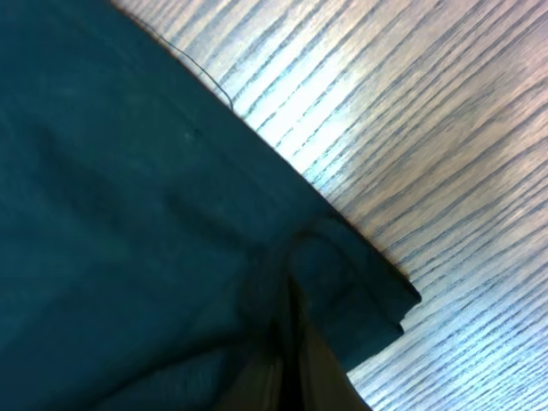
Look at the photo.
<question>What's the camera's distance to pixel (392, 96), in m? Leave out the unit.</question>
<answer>0.168</answer>
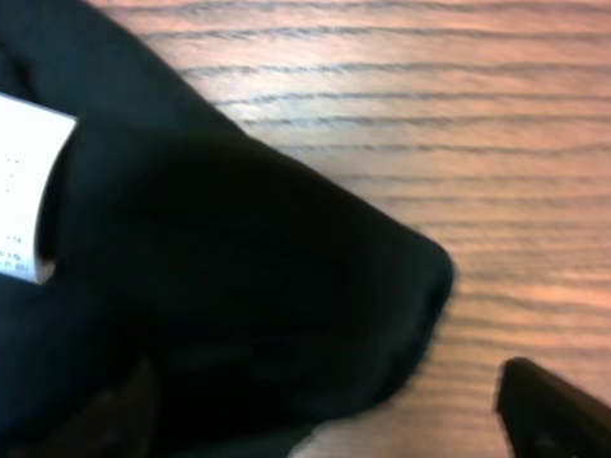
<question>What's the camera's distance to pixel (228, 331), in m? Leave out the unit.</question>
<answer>0.139</answer>
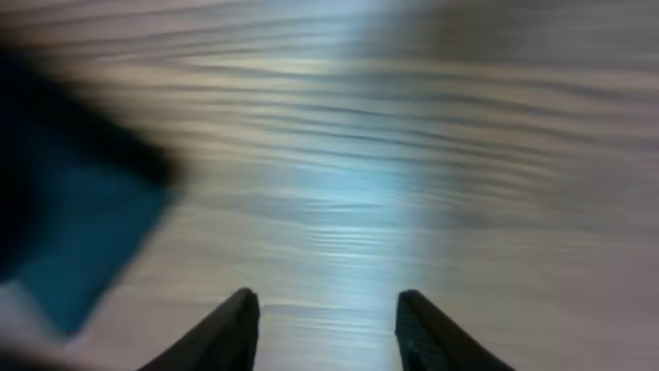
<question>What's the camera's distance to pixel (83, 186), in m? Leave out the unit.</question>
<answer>0.180</answer>
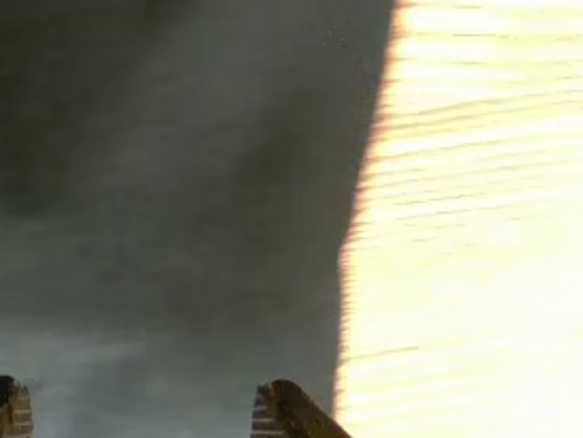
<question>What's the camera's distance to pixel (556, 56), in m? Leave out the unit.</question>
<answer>0.180</answer>
